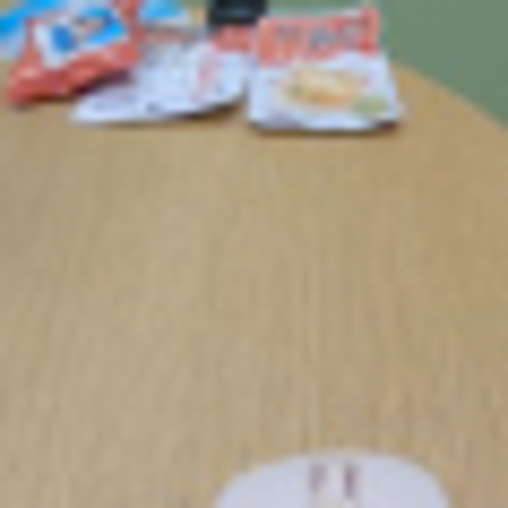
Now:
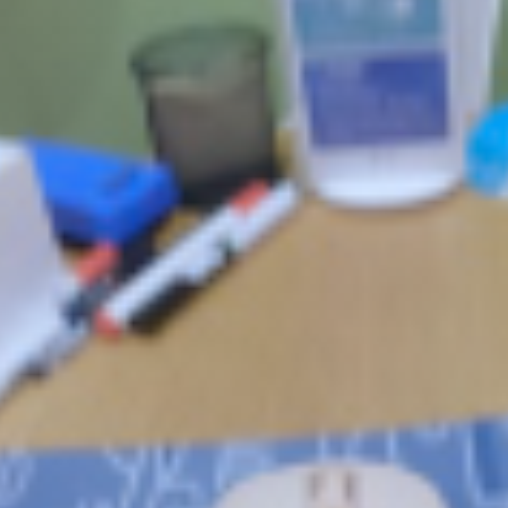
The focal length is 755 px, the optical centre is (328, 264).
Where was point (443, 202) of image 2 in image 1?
out of view
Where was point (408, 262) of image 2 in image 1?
out of view
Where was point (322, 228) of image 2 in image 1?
out of view
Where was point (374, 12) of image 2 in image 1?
out of view
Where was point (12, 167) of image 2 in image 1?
out of view
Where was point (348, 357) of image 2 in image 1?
out of view
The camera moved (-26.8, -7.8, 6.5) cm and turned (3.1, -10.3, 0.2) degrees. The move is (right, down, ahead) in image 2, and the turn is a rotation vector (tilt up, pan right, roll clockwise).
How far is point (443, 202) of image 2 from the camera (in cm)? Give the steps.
In image 1: out of view, so can't triangulate
Depth by eye ~ 46.7 cm
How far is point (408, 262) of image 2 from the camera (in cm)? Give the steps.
In image 1: out of view, so can't triangulate
Depth by eye ~ 41.6 cm
